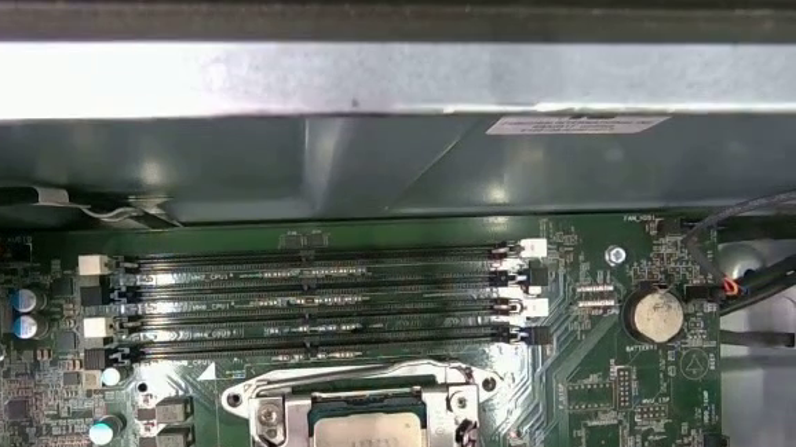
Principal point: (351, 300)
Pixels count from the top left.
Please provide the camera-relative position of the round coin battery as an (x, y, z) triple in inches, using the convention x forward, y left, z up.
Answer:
(8.1, -4.5, -0.2)
